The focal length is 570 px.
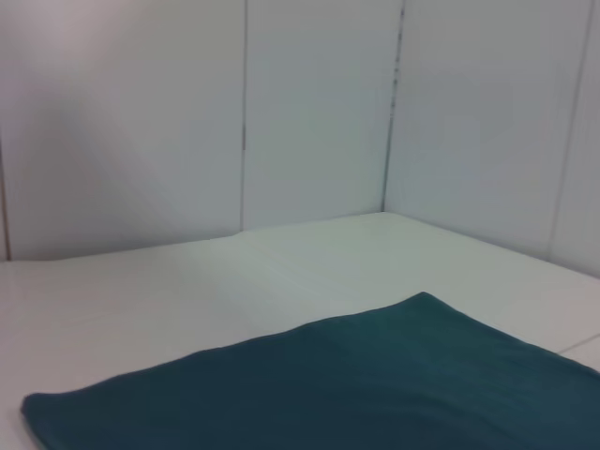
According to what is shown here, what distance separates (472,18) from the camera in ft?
3.474

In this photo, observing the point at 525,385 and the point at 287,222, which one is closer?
the point at 525,385

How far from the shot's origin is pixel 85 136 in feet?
2.837

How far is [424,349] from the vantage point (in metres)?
0.657

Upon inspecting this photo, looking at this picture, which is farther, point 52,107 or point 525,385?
point 52,107

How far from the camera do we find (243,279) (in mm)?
839

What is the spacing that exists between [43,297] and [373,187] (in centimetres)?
73.3

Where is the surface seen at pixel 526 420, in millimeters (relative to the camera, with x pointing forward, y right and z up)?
(533, 215, -178)

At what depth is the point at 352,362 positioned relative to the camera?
618mm

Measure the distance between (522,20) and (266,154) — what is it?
0.498 meters

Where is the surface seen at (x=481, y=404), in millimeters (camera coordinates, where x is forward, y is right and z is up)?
(555, 181, -170)

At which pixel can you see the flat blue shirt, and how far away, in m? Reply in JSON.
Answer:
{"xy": [375, 384], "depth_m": 0.576}

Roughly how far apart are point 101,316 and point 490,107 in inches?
30.24

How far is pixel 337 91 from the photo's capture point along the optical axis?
43.90 inches

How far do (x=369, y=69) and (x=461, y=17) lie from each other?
19.3cm

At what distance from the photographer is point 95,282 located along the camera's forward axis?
2.624 feet

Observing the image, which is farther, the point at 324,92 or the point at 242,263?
the point at 324,92

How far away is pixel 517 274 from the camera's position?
93.1 cm
